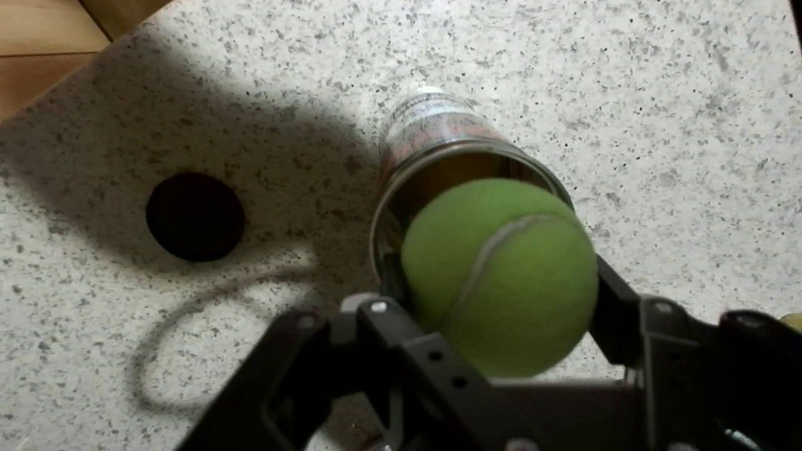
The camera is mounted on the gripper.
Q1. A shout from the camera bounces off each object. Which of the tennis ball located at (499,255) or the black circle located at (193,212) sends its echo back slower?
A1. the black circle

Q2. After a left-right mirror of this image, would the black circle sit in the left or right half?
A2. right

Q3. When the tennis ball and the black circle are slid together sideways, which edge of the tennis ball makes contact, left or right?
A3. left

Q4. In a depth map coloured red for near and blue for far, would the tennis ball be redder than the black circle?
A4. yes

